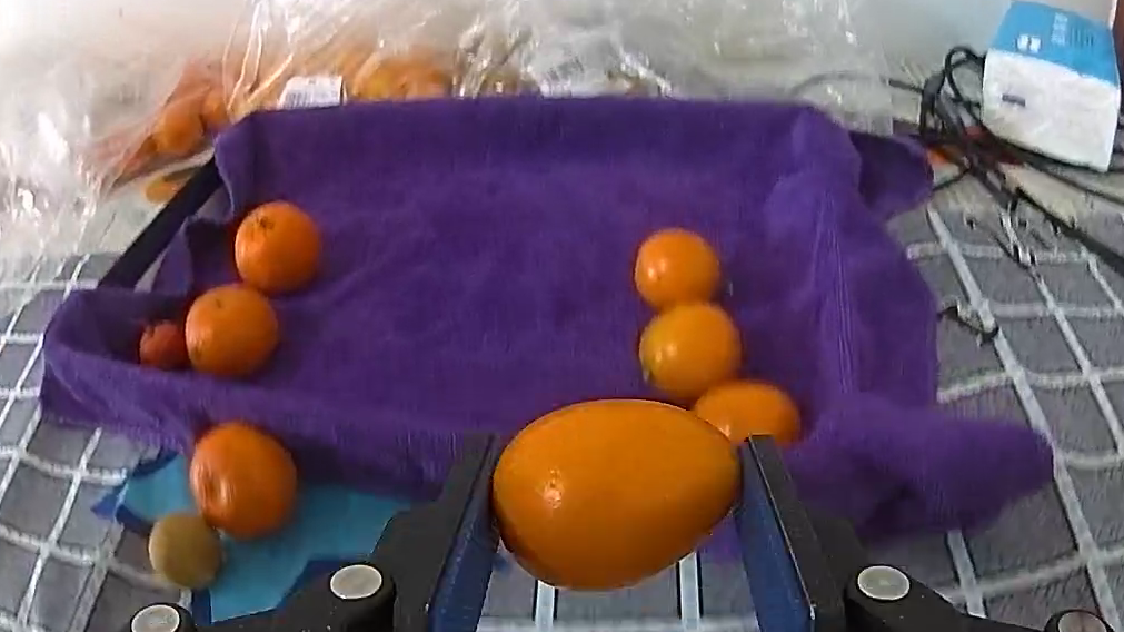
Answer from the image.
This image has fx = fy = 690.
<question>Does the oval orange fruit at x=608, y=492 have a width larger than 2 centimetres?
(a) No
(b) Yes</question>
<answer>b</answer>
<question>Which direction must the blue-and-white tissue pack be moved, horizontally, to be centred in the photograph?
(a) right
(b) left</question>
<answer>b</answer>
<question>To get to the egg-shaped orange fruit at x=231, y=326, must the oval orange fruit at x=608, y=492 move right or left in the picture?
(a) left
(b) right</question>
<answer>a</answer>
